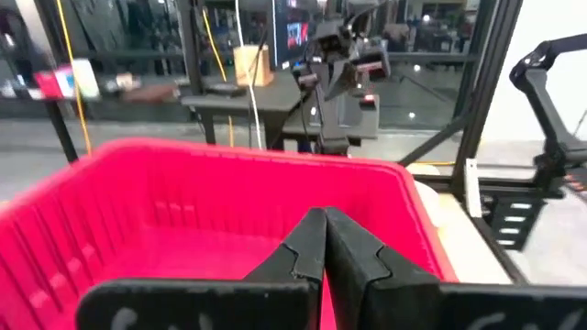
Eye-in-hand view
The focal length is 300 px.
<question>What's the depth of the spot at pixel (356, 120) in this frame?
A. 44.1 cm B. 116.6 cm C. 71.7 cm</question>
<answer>B</answer>
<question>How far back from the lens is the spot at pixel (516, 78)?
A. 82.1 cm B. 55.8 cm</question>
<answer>A</answer>
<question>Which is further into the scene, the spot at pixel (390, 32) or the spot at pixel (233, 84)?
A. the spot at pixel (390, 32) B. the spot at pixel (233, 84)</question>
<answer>A</answer>
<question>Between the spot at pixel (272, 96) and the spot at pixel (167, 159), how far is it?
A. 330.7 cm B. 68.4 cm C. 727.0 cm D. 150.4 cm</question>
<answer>B</answer>
